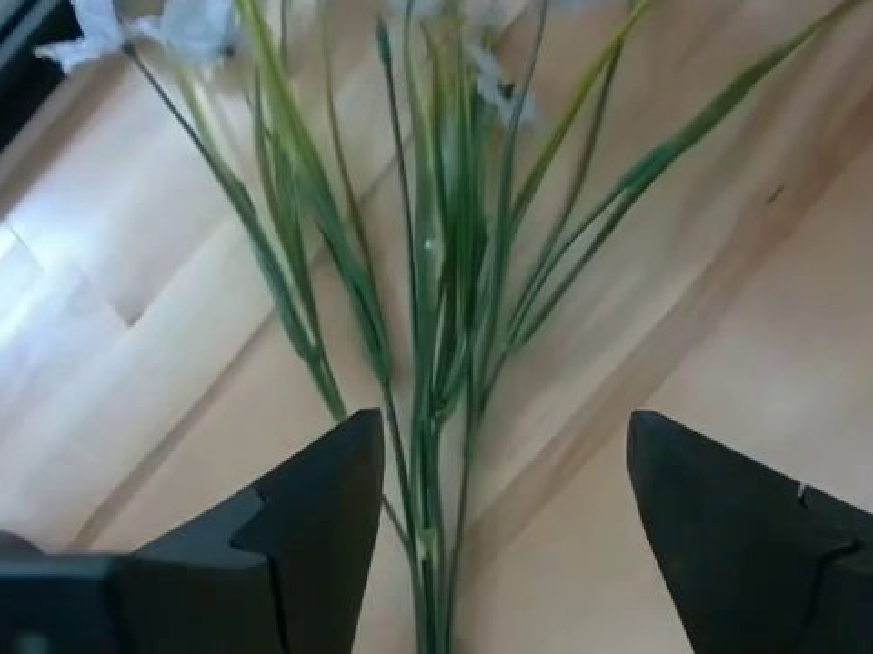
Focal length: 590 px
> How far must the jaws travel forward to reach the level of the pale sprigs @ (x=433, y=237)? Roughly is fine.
Counting only the direction the gripper points, the pale sprigs @ (x=433, y=237) is ahead of the jaw tips by 3 inches.
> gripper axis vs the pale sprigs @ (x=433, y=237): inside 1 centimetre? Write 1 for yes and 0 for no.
0
